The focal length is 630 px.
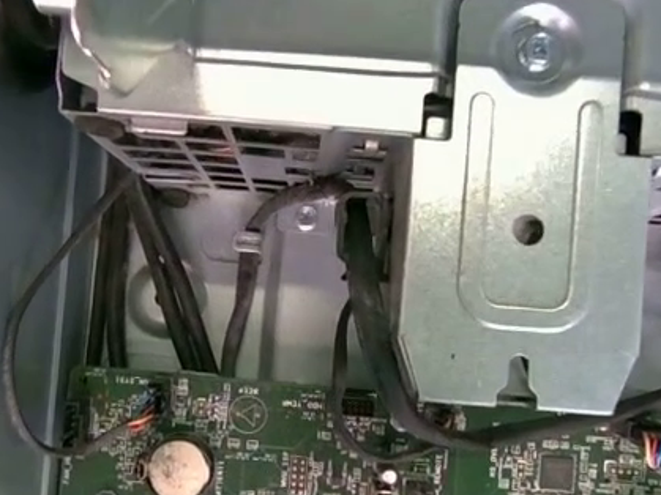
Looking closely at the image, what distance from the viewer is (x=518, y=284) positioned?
0.126m

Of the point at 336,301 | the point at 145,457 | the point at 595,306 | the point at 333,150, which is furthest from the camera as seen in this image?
the point at 336,301

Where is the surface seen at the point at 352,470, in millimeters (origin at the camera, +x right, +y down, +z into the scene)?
(7, 73, 201)

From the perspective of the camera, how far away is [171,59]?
0.128 m

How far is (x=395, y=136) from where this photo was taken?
0.431 ft

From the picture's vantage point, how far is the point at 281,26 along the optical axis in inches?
5.08

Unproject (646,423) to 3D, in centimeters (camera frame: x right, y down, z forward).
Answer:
(9.8, 5.5, 19.6)

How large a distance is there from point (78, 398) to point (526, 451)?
148mm

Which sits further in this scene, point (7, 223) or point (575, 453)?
point (575, 453)

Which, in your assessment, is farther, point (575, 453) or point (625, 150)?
point (575, 453)

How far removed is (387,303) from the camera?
0.448ft

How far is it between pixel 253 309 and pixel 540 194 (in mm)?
118

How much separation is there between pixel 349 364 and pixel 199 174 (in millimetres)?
82

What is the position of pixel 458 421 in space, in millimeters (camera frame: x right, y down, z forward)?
(42, 57, 205)

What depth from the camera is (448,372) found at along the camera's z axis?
12.4 centimetres

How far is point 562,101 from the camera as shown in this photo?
130mm

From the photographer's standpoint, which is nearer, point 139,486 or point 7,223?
point 7,223

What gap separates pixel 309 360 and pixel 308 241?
0.041 m

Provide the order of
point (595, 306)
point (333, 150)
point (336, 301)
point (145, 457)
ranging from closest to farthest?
point (595, 306), point (333, 150), point (145, 457), point (336, 301)

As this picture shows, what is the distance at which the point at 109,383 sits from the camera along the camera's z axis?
0.653ft

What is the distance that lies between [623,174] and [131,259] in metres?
0.158

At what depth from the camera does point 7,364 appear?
0.518 ft
